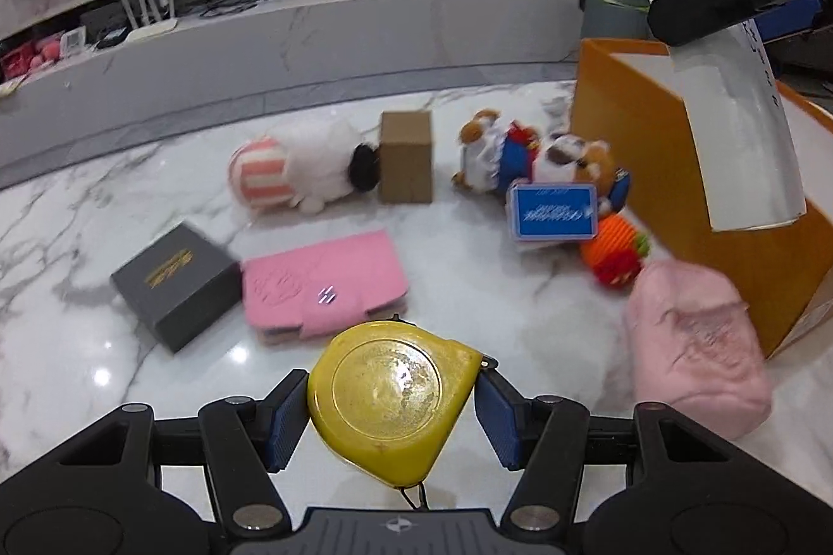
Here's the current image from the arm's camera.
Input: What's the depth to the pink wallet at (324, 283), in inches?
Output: 11.4
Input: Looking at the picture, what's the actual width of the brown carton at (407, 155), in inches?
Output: 1.6
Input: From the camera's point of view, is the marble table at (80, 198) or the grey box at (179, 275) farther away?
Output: marble table
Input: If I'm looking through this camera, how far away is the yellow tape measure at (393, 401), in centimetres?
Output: 12.8
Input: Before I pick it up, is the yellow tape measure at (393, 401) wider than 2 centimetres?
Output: yes
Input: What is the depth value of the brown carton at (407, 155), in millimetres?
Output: 350
